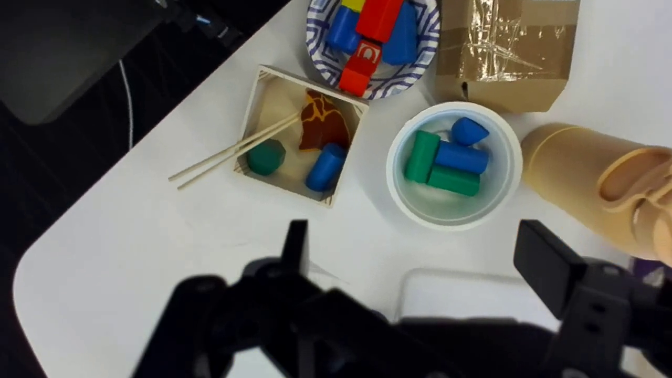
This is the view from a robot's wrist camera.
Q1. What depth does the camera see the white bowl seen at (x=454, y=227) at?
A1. 470 millimeters.

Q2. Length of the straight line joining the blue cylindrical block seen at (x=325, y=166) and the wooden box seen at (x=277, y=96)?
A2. 111 millimeters.

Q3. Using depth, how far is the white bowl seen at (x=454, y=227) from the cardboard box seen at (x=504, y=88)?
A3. 169 millimeters.

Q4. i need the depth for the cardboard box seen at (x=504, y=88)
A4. 432 millimeters.

